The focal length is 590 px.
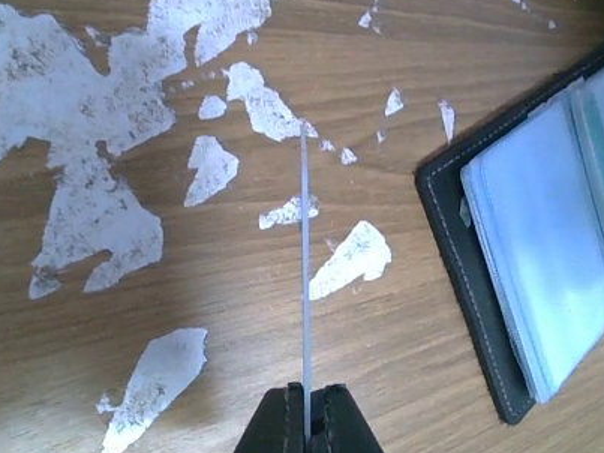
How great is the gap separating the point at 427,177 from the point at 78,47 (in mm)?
108

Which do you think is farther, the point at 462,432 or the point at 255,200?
the point at 462,432

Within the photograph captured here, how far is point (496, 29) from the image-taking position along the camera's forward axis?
207mm

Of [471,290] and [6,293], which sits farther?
[471,290]

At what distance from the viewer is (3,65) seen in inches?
4.75

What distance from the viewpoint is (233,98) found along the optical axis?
15.0cm

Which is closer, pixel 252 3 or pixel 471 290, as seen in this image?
pixel 252 3

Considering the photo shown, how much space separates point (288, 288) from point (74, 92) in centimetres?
7.4

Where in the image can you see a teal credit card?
(306,252)

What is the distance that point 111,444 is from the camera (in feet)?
0.449

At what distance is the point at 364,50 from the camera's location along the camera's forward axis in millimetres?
174

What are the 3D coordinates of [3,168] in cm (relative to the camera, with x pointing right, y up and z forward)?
(-6.2, 1.2, 12.2)

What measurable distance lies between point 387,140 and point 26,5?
4.11 inches

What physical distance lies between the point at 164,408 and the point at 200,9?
0.322 ft

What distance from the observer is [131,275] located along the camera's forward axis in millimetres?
138

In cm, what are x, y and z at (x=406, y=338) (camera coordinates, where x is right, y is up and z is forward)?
(3.3, -3.6, 18.8)

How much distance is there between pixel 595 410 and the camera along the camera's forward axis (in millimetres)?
253

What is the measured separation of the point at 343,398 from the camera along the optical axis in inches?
3.40
